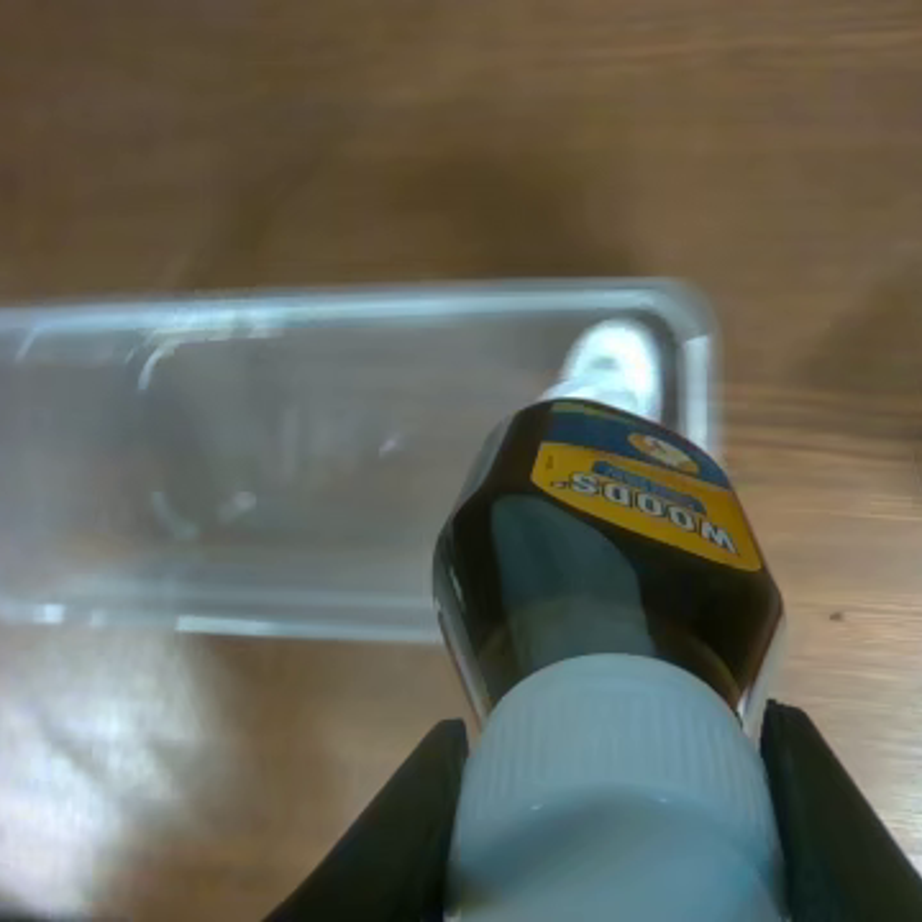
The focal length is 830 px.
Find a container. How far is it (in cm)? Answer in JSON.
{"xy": [216, 446], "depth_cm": 44.1}
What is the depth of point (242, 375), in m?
0.432
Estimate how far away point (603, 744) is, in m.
0.074
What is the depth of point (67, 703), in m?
0.487
